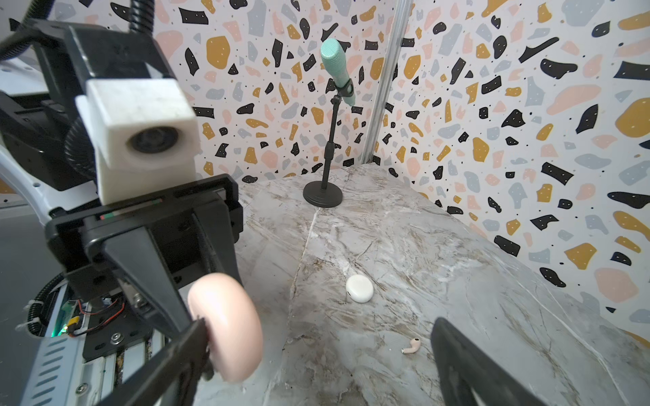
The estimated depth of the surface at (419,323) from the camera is 15 inches.
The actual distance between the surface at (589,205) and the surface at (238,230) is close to 26 inches.
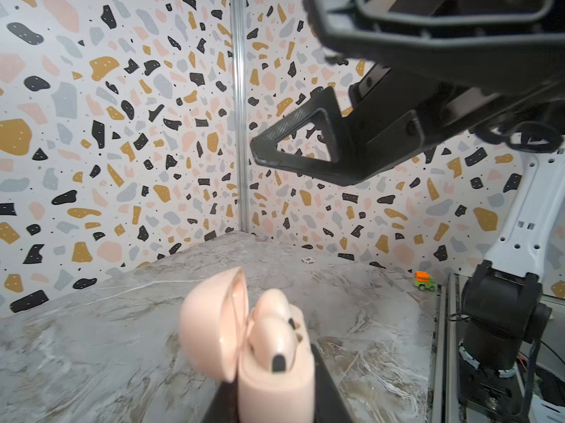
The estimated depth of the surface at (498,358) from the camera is 14 inches.
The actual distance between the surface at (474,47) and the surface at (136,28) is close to 31 inches.
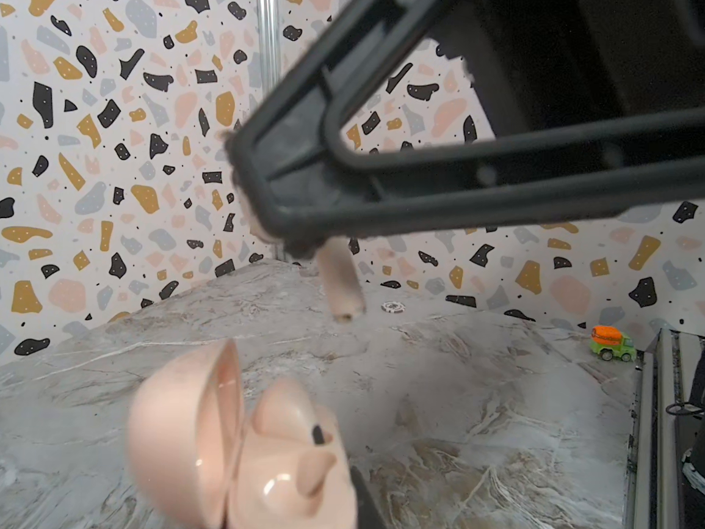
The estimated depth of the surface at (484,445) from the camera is 17 inches.
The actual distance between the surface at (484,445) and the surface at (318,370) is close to 8 inches.
